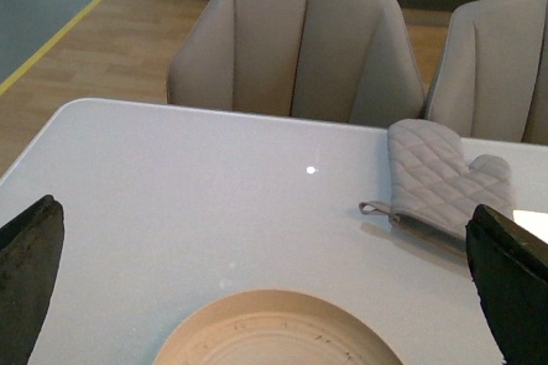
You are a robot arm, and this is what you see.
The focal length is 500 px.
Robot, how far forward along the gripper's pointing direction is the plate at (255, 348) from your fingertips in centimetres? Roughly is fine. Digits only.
20
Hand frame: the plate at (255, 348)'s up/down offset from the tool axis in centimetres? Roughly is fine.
down by 33
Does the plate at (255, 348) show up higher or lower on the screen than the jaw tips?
lower
